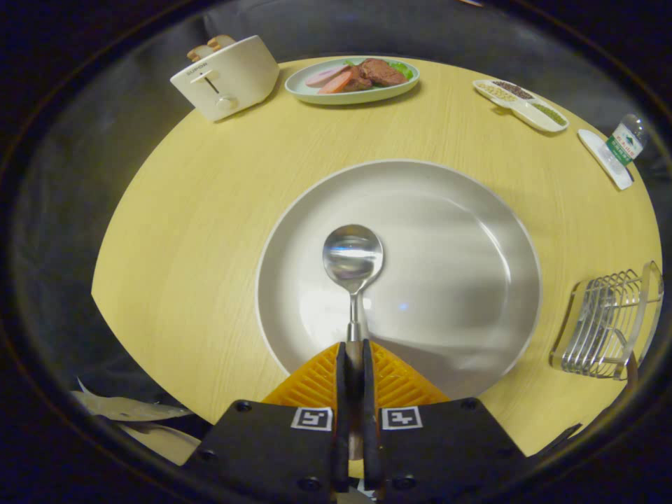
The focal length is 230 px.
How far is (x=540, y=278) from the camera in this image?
0.379 feet

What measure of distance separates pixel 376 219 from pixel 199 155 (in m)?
0.329

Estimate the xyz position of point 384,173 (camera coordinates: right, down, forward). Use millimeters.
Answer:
(38, -73, 174)

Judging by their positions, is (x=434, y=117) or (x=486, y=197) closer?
(x=486, y=197)

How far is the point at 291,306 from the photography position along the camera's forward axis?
17.1cm

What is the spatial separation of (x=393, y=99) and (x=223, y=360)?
1.401 ft

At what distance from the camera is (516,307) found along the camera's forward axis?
0.127 metres

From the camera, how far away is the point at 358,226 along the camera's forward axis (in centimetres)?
17.3

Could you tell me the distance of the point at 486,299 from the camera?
5.66 inches

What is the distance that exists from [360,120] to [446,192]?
16.7 centimetres

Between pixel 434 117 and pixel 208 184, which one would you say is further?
pixel 208 184

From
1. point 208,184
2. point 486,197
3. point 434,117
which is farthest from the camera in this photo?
point 208,184

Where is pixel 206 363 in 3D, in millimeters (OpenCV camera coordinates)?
(-145, 134, 191)

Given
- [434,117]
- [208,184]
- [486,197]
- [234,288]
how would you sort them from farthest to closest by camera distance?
[208,184] → [434,117] → [234,288] → [486,197]

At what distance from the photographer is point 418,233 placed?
0.172 meters

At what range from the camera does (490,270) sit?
5.85 inches

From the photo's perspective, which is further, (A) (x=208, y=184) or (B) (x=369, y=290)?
(A) (x=208, y=184)

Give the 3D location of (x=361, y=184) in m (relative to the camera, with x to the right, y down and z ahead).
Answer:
(0.020, -0.064, 0.180)

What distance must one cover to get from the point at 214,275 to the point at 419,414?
22.6cm

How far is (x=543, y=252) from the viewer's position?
5.95 inches

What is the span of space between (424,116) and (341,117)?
0.108 meters

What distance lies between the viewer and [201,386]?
0.186 meters

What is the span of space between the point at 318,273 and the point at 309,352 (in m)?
0.071
